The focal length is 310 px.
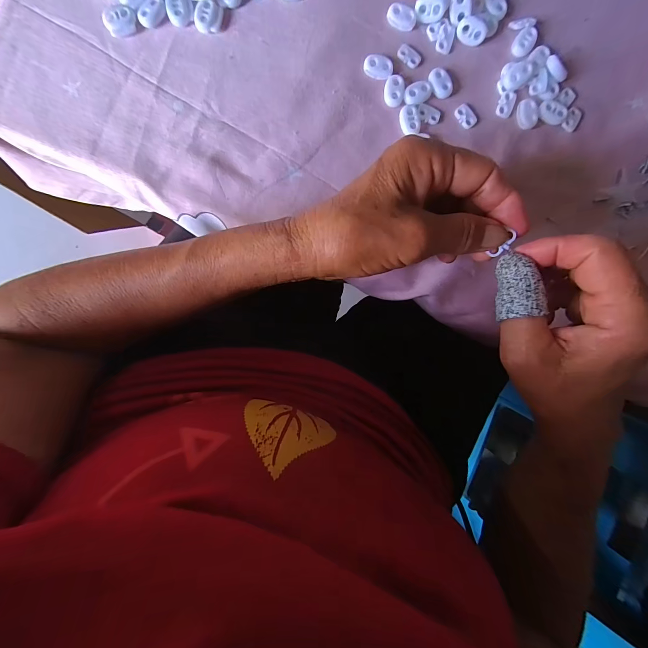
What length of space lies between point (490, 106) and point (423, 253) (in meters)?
0.178

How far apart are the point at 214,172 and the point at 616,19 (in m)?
0.346

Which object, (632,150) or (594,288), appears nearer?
(594,288)

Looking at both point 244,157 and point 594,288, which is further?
point 244,157

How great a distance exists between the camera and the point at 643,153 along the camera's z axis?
250 mm

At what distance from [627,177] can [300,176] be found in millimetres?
271

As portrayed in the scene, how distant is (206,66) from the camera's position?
0.231 metres

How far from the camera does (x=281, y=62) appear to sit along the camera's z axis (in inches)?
9.18

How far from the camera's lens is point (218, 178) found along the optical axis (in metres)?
0.235

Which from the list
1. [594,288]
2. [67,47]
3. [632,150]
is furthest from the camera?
[632,150]

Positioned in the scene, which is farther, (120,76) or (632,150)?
(632,150)

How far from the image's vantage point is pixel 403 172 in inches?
6.20

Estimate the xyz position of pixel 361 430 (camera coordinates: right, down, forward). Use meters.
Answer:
(0.024, 0.068, 0.197)

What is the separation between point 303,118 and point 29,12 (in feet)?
0.683

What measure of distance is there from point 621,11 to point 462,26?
5.36 inches

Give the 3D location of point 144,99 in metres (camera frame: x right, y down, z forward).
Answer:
(-0.135, -0.169, 0.230)

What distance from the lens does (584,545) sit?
229 millimetres

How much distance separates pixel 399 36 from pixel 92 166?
0.256 meters

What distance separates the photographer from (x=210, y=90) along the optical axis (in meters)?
0.232

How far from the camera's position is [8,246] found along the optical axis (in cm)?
135.5

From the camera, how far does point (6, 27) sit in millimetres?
220

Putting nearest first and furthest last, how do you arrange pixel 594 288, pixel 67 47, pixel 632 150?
pixel 594 288 < pixel 67 47 < pixel 632 150

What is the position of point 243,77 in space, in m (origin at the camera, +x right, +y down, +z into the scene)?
(-0.061, -0.188, 0.233)
